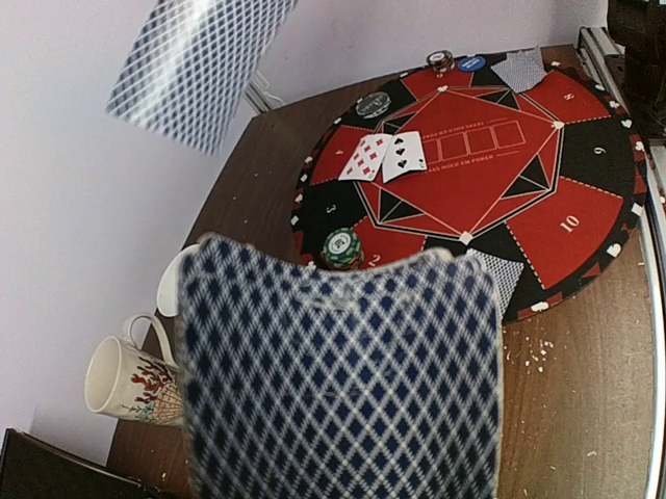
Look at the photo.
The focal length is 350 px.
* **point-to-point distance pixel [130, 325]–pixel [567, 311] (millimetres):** 465
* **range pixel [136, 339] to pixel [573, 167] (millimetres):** 700
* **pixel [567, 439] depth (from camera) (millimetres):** 214
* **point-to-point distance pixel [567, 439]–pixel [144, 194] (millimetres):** 697
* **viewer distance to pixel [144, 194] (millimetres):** 564
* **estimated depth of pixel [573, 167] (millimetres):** 323
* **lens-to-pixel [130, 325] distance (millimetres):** 361
